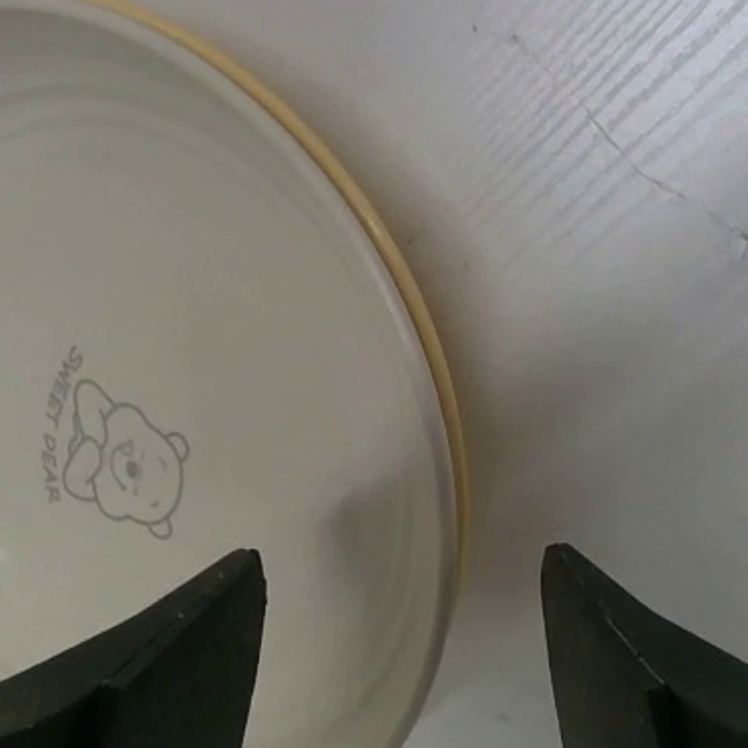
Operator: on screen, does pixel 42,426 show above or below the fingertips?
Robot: Above.
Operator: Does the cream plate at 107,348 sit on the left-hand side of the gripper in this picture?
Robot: Yes.
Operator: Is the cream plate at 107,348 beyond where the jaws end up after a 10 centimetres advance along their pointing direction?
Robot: No.
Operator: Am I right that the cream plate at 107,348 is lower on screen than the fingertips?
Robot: No.
